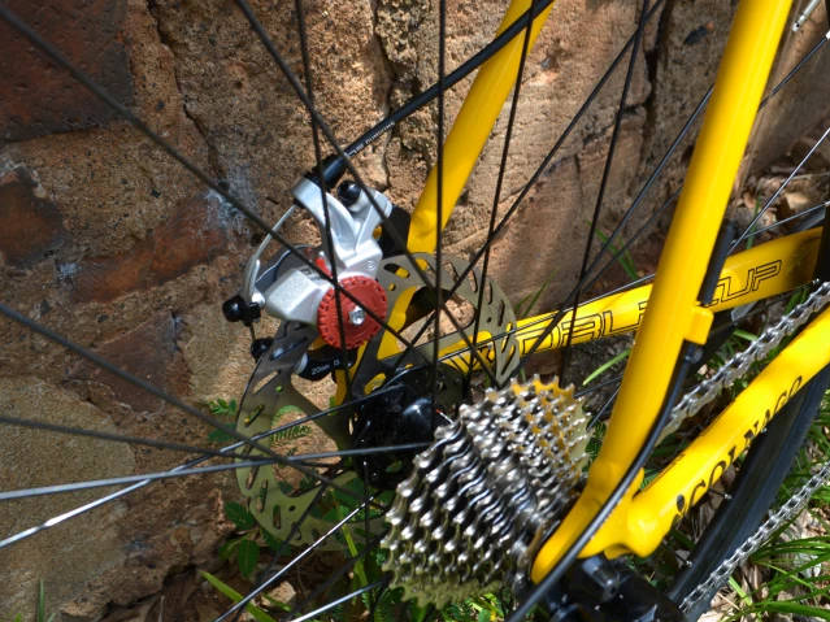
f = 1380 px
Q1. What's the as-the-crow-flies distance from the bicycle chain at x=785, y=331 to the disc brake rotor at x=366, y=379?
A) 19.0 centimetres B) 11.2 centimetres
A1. A

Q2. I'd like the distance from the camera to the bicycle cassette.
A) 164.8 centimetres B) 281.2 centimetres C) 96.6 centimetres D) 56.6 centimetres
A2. D

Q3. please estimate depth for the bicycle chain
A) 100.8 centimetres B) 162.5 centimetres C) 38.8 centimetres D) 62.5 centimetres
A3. D

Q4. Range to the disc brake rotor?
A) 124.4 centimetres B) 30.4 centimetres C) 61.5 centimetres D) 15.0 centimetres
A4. C

